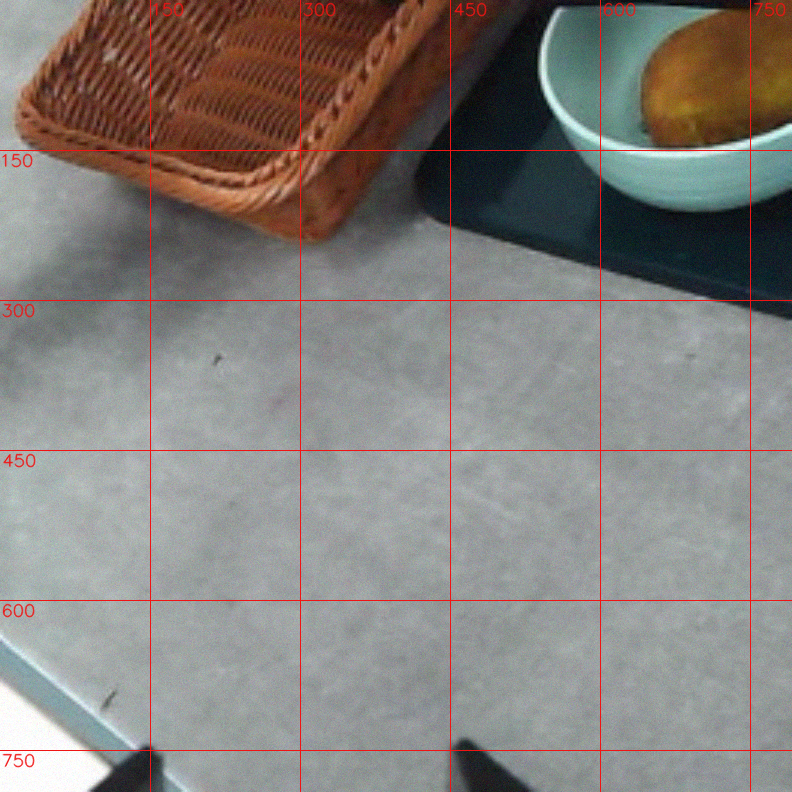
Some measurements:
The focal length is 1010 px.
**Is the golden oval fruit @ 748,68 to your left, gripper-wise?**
no

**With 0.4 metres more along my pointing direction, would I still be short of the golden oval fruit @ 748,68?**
no

